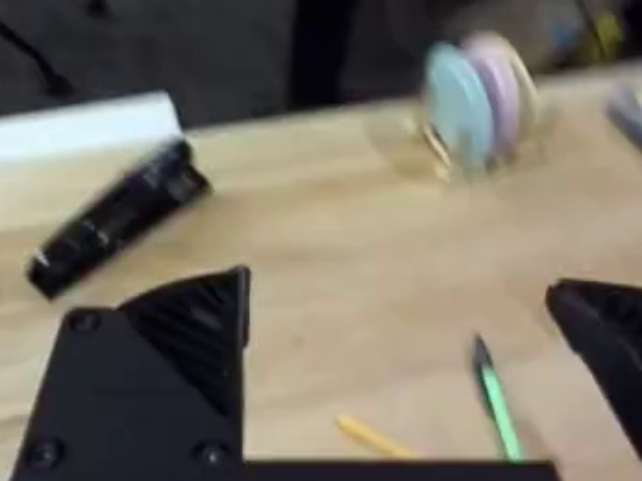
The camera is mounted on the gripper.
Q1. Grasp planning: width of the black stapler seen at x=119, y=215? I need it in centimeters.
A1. It measures about 5.1 cm.

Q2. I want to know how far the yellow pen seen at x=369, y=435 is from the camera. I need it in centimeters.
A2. Close to 49.5 cm.

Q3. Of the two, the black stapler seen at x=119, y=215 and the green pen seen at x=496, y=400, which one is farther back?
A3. I'd go with the black stapler.

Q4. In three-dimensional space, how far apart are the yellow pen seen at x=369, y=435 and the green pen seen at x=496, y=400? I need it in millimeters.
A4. The distance is about 102 mm.

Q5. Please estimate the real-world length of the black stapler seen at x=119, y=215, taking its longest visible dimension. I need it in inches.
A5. Roughly 7.0 in.

